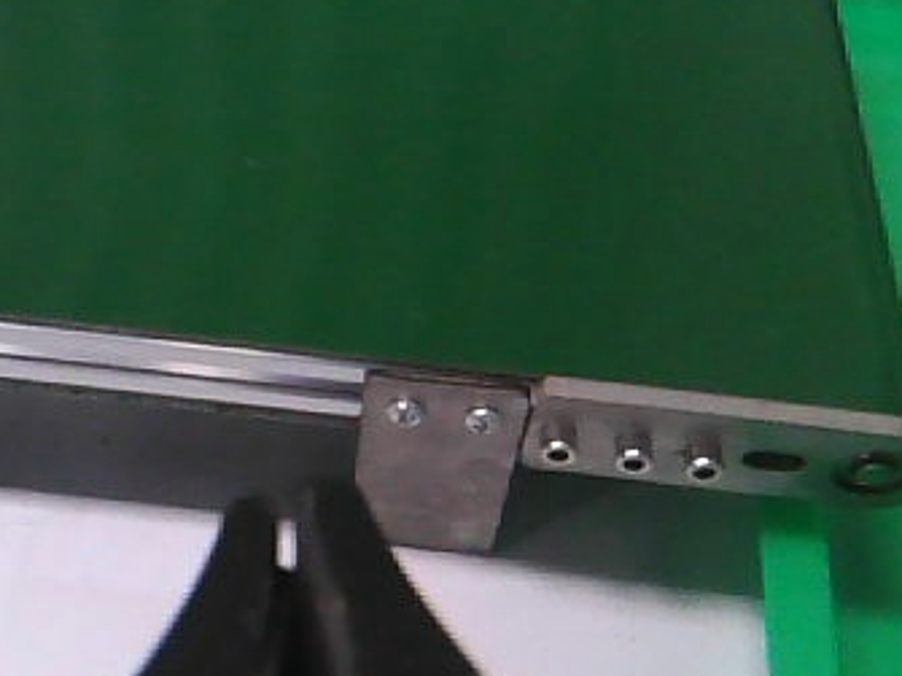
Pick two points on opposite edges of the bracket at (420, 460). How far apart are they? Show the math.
Actual size ~ 3.4 cm
Endpoints: (356, 452), (514, 472)
Size in pixels = sqrt((514 - 356)**2 + (472 - 452)**2) = 159 px
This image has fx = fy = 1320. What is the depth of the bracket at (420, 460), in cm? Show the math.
Distance from the camera = focal length * actual size / size in pixels = 1320 * 3.4 / 159 = 28.2 cm
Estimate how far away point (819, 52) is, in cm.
32.5
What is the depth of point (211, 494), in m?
0.324
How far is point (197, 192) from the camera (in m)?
0.293
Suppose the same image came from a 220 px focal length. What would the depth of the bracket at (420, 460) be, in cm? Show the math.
Distance from the camera = focal length * actual size / size in pixels = 220 * 3.4 / 159 = 4.7 cm
